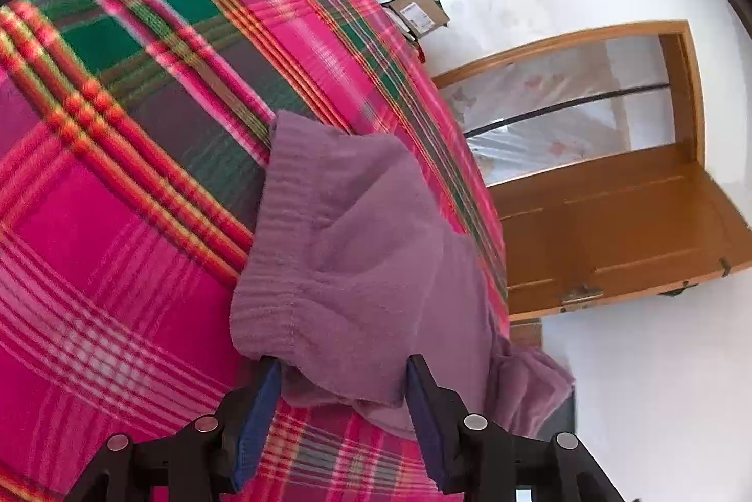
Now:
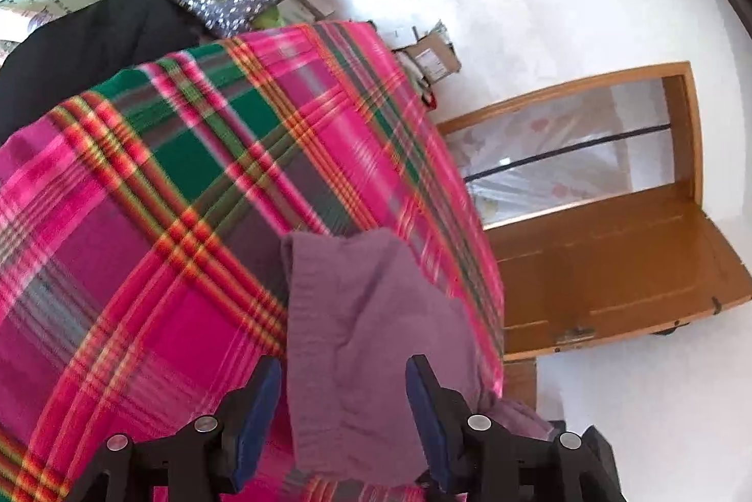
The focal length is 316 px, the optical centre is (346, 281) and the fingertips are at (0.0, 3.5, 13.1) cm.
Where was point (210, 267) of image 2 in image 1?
[109, 140]
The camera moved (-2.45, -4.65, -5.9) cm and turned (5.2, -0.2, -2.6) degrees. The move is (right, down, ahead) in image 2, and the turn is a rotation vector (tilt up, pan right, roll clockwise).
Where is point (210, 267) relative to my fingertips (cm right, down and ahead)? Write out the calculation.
Same point in image 1: (109, 140)
Lens distortion: too large to triangulate
Estimated depth ≈ 15.5 cm
Right of the camera ≈ -7.1 cm
Down from the camera ≈ -0.7 cm
From the fingertips = (right, down, depth) - fingertips = (-7.1, -0.7, 15.5) - (0.0, 3.5, 13.1) = (-7.1, -4.2, 2.4) cm
Between the fingers? no
